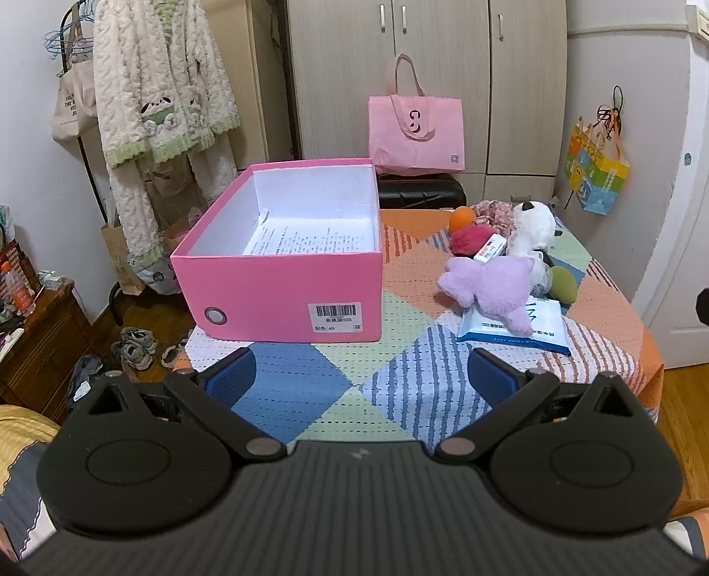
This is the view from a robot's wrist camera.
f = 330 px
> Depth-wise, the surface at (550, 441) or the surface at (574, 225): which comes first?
surface at (550, 441)
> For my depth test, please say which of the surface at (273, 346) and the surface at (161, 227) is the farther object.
surface at (161, 227)
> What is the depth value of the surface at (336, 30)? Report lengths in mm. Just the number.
872
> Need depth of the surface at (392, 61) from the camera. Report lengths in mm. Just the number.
937
